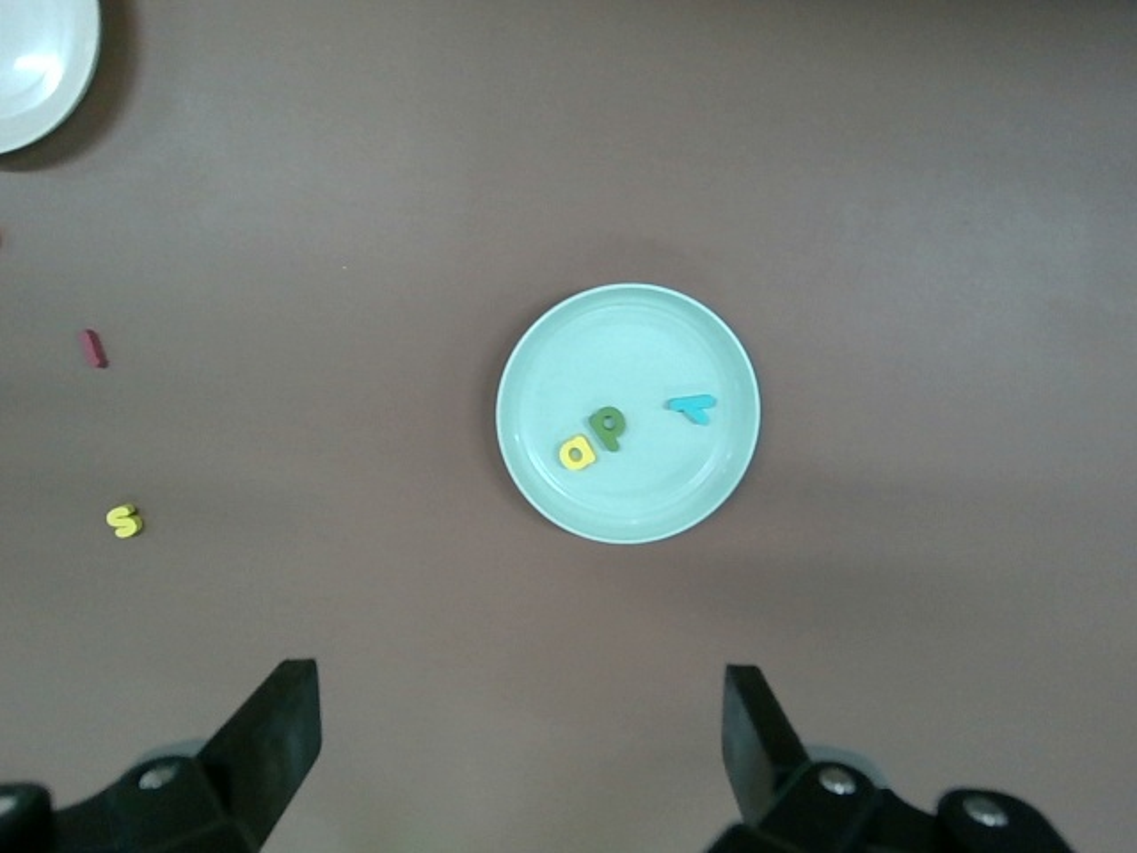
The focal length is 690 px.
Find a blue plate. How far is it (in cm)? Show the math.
Position in the image: (629, 475)
Opposite edges: (496, 414), (759, 414)
Apparent size = 759 − 496 = 263 px
Actual size ≈ 19.8 cm
Depth = focal length × actual size ÷ apparent size = 690 × 19.8 ÷ 263 = 51.9 cm
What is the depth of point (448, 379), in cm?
53.4
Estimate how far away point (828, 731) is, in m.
0.597
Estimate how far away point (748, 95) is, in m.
0.498
